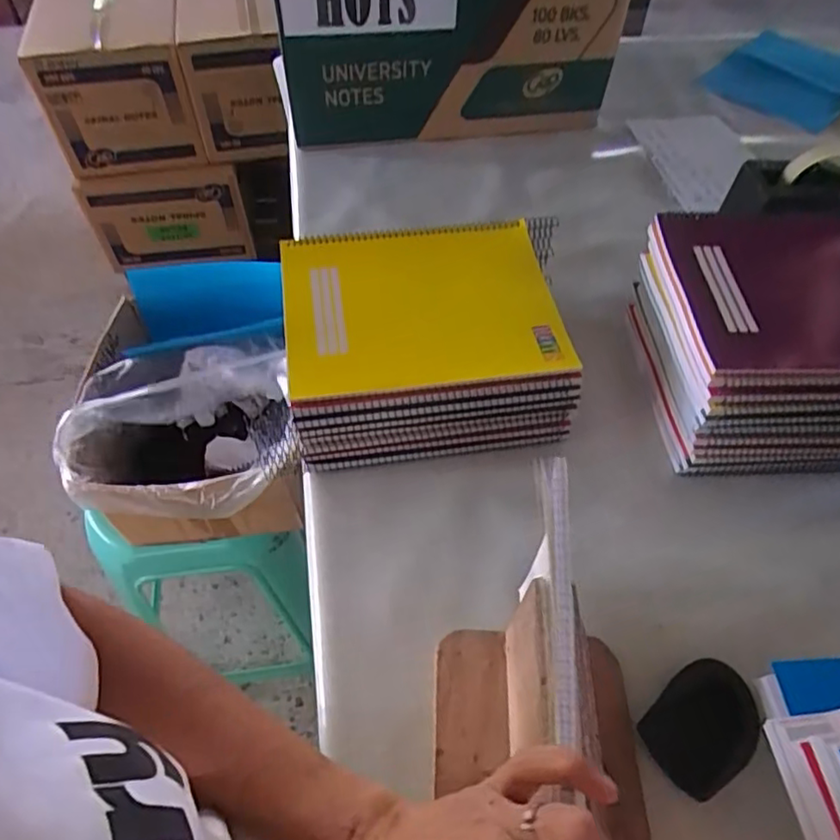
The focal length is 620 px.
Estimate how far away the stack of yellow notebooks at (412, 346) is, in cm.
60.2
